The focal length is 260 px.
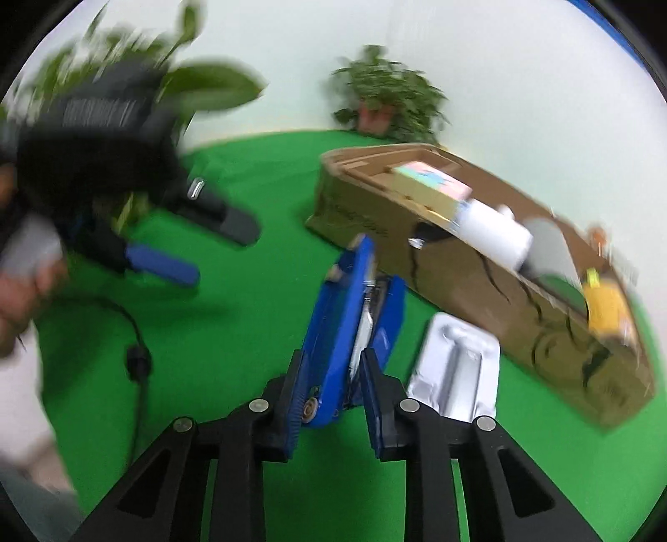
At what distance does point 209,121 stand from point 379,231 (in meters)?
0.673

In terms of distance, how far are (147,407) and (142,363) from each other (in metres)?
0.032

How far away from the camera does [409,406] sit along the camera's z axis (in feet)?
0.237

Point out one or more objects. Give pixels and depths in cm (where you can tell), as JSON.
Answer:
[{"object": "pastel cube", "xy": [429, 183]}, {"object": "blue stapler", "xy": [347, 324], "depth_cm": 11.8}, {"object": "cardboard box", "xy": [479, 267]}, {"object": "green tabletop", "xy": [257, 259]}, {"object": "clear plastic tray", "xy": [454, 366]}]

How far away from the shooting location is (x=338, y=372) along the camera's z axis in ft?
0.345

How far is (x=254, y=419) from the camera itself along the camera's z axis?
2.63 inches

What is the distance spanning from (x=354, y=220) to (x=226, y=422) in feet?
0.718

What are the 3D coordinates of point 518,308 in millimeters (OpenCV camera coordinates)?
(157, 17, 176)

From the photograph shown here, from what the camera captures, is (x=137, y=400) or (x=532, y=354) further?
(x=532, y=354)

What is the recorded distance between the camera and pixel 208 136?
59.2cm

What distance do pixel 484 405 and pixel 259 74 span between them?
0.894m

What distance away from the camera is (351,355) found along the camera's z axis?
0.371ft

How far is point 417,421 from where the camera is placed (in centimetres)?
6.6

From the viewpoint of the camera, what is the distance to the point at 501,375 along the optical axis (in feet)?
0.576

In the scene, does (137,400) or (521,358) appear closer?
(137,400)

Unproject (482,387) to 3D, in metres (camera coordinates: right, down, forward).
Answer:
(0.106, 0.071, 0.151)

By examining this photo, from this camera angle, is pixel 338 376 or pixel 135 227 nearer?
pixel 338 376

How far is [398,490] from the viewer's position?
111 millimetres
